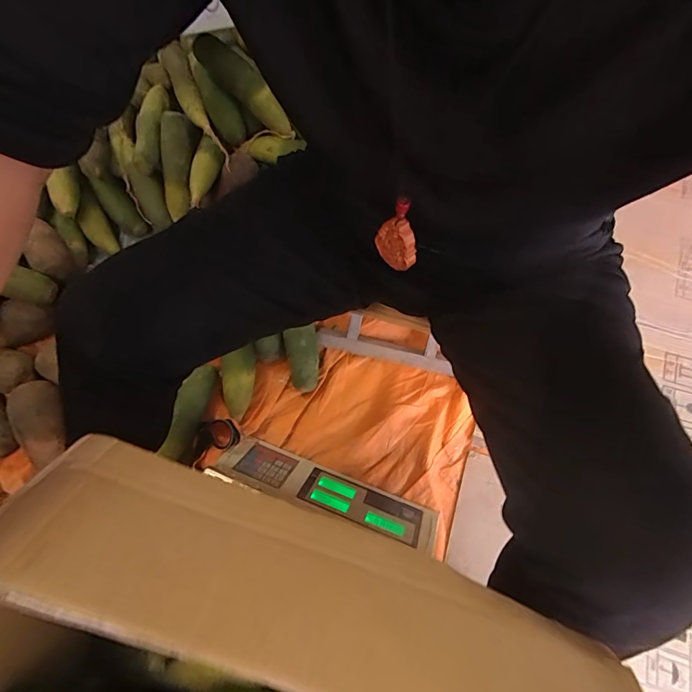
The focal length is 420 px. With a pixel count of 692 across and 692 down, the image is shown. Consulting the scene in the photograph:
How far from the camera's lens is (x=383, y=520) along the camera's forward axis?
59.4 centimetres

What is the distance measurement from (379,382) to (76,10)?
61.0 cm

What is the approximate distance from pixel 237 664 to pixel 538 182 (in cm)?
27.8

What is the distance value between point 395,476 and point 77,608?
52.7 centimetres

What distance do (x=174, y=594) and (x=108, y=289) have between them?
28.8cm

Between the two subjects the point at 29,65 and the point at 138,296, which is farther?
the point at 138,296

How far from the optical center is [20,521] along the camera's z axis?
21.0 cm

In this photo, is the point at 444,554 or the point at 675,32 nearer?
the point at 675,32

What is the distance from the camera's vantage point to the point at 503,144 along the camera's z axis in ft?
0.707

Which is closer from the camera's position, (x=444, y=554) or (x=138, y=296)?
(x=138, y=296)

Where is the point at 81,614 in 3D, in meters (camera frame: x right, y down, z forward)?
(-0.118, 0.120, 0.187)

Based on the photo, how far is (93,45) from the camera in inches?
8.83

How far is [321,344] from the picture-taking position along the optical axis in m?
0.767

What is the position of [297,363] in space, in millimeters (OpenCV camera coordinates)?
(-82, 30, 711)

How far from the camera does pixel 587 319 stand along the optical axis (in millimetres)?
381

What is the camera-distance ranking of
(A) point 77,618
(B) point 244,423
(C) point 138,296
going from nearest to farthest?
1. (A) point 77,618
2. (C) point 138,296
3. (B) point 244,423

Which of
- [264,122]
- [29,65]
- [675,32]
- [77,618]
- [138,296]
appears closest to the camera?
[675,32]

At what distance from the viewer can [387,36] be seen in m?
0.199

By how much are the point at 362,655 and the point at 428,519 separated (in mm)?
444

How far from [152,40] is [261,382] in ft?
1.817

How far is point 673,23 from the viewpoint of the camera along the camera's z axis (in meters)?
0.159

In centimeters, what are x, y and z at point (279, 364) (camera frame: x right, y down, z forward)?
(-11.9, 3.3, 74.7)

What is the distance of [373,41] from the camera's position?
205 millimetres
